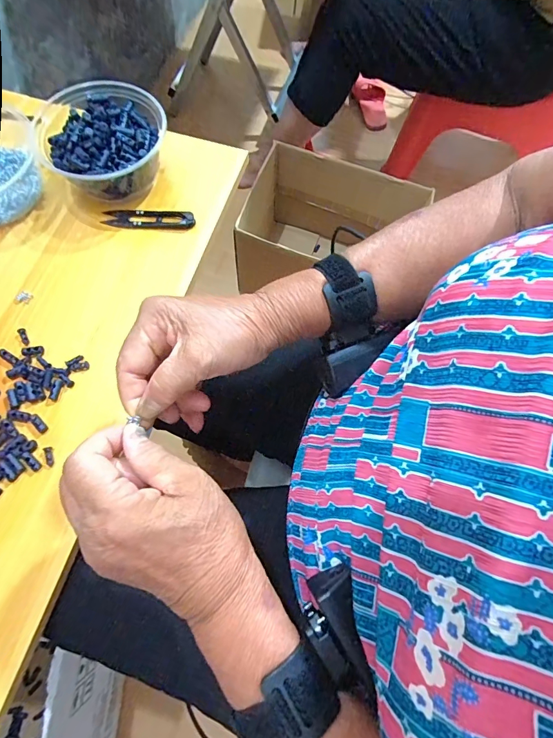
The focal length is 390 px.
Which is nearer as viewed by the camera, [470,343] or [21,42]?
[470,343]

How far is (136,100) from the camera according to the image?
0.42m

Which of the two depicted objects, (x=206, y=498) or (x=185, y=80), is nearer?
(x=206, y=498)

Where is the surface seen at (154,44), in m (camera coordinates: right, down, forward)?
(-0.357, -0.949, 1.134)

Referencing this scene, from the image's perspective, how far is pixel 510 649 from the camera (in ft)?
0.43

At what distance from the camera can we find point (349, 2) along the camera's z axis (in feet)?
2.22

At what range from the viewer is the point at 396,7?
0.68 metres

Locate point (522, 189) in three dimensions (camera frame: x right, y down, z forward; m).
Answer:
(0.161, -0.118, 0.255)

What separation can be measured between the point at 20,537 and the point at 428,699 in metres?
0.33

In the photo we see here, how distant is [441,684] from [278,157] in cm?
89.8

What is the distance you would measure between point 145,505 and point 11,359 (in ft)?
0.84

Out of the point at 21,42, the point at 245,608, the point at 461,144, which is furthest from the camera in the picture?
the point at 461,144

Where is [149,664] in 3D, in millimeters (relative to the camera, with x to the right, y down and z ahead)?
(-107, 251, 326)

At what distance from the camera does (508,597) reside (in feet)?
0.44

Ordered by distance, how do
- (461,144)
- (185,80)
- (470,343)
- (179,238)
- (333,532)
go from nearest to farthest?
(470,343) → (333,532) → (179,238) → (461,144) → (185,80)

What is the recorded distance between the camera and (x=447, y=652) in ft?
0.48

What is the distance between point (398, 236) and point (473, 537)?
20.2 centimetres

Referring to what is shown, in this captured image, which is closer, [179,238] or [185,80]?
[179,238]

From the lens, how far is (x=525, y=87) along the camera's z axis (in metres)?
0.78

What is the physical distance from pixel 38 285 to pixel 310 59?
28.35 inches

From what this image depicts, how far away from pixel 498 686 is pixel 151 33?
1.50 metres

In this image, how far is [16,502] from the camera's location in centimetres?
32.9

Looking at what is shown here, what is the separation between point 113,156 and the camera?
0.39 metres
